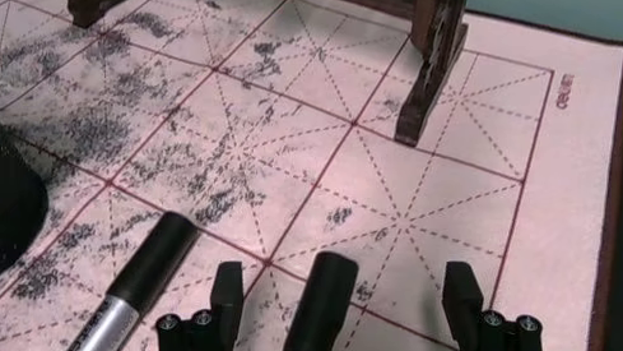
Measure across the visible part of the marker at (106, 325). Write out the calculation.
Actual span ≈ 1.7 cm
Edge pixels: (92, 315), (125, 339)
Apparent span = √((125 - 92)² + (339 - 315)²) = 41 px
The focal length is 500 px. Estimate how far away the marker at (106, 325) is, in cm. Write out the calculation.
Depth = focal length × actual span / apparent span = 500 × 1.7 / 41 = 20.7 cm
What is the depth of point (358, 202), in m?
0.263
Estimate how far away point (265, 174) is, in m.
0.275
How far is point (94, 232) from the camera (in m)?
0.251
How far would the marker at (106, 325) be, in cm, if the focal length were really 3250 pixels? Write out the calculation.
Depth = focal length × actual span / apparent span = 3250 × 1.7 / 41 = 134.8 cm
